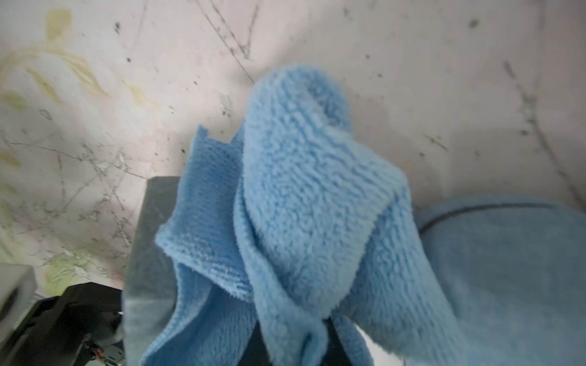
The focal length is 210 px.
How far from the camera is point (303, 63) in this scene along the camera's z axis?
0.09m

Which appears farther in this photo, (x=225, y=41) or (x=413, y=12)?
(x=225, y=41)

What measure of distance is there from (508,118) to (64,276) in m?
0.47

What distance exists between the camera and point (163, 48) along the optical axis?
102 mm

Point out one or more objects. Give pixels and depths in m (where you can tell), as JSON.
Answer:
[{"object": "blue case", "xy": [507, 269], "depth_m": 0.071}, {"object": "bunched light blue cloth", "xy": [310, 190]}]

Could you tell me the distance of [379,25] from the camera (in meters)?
0.08

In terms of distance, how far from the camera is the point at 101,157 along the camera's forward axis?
0.15 metres

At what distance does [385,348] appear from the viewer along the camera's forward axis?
7.8 cm

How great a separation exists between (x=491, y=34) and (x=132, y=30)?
0.15 meters

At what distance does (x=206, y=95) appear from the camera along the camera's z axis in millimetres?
107

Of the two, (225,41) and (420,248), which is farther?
(225,41)

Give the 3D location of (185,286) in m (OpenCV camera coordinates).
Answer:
(-0.042, 0.037, 0.079)

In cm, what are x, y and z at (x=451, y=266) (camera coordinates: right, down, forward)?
(5.9, 2.9, 7.7)

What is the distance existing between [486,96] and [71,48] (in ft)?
0.69

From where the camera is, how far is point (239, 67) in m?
0.10

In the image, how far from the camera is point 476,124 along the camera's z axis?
0.267ft

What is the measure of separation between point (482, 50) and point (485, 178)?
4.8 centimetres
